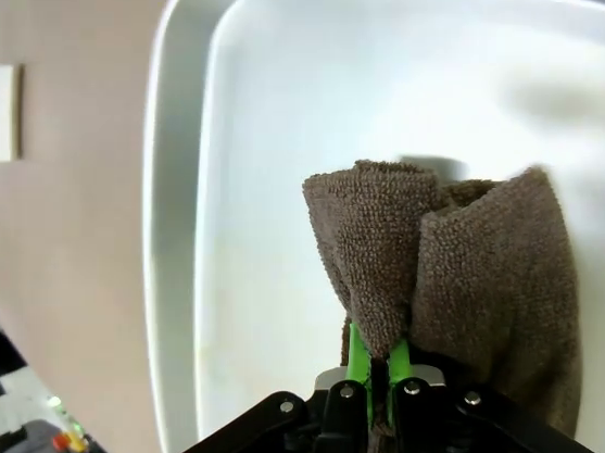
- the spot at pixel x=260, y=274 vs the spot at pixel x=339, y=386 depth delta: 0.091 m.
- the spot at pixel x=192, y=43 camera range: 0.177 m.
- deeper of the spot at pixel x=549, y=12 and the spot at pixel x=209, y=179: The spot at pixel x=209, y=179.
- the spot at pixel x=289, y=254–the spot at pixel x=192, y=43 distance: 0.114 m.
